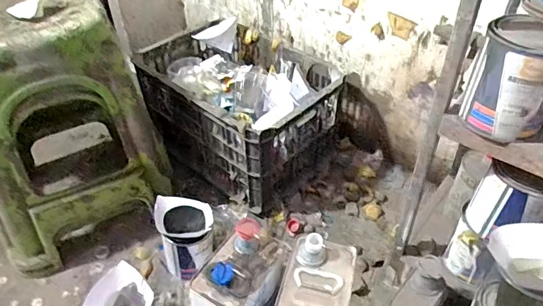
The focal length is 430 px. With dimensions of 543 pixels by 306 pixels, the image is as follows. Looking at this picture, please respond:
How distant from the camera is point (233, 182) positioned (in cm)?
111.8

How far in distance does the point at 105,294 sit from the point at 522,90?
0.765m

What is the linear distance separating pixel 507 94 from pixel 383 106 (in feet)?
2.021

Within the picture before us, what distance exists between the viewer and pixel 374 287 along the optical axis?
96.7 cm

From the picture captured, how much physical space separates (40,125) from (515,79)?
3.872 feet

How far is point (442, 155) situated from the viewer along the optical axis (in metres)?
1.128

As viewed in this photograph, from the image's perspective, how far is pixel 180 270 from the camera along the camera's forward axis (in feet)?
3.140

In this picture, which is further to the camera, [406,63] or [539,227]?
[406,63]

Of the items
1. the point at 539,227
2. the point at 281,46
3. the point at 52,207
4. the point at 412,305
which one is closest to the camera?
the point at 539,227

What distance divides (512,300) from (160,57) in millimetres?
1056

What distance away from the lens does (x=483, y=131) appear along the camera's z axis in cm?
60.0

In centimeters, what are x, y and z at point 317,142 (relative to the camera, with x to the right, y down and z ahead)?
(12.2, -2.9, 115.7)

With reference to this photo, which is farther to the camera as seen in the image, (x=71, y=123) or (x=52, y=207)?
(x=71, y=123)

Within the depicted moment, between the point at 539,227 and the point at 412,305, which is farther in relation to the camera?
the point at 412,305

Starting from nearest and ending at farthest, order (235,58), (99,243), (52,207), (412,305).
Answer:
(412,305) < (52,207) < (99,243) < (235,58)

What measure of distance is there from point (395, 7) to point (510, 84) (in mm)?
503

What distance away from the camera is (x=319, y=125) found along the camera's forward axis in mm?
1118

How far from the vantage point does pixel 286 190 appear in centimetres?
114.7

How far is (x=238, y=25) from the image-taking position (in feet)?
4.294

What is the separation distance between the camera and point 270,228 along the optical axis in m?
1.100

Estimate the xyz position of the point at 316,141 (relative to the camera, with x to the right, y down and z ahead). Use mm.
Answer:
(119, -30, 1151)

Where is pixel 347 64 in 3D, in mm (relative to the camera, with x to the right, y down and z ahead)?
(211, -245, 1199)

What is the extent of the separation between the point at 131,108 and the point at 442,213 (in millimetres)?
716
